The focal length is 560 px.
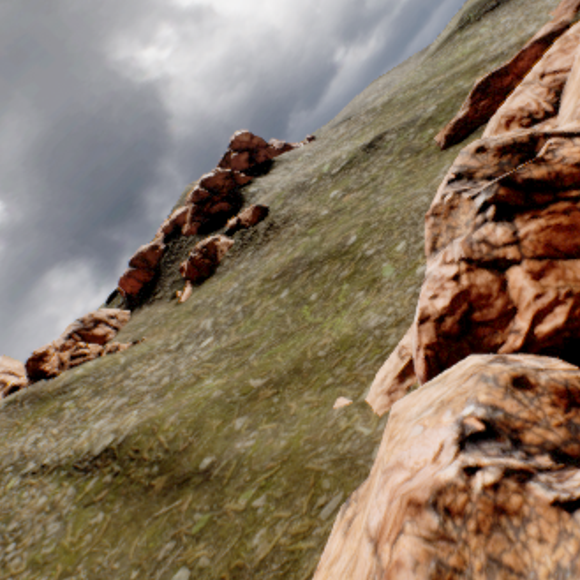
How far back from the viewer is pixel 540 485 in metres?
11.9

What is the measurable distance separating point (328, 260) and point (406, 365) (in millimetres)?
19439

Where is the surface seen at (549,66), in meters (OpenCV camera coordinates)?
(20.46, -17.66, 40.76)

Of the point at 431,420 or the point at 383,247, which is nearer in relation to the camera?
the point at 431,420

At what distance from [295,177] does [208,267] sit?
15.9m

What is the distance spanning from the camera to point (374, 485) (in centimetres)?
1758

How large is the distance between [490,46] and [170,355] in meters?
49.5

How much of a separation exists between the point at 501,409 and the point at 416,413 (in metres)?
3.08

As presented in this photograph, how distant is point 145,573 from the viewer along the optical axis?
94.5 ft

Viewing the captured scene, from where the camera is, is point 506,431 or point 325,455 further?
point 325,455

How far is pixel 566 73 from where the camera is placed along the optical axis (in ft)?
129

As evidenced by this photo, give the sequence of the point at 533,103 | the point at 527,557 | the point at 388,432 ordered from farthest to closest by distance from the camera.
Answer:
the point at 533,103 > the point at 388,432 > the point at 527,557

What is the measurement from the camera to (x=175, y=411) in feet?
125

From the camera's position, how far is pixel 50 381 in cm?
5995

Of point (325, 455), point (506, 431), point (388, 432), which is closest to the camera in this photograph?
point (506, 431)

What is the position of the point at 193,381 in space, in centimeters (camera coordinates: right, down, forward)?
(-667, 625, 4248)

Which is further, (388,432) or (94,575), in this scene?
(94,575)

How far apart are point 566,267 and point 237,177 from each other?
59.1 meters

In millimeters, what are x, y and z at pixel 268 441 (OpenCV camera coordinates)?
(-900, 7645, 30768)

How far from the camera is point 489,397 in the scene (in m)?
14.7

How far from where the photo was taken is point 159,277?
74955mm

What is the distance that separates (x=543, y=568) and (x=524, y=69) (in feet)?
155

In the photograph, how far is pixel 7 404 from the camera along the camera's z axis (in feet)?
201
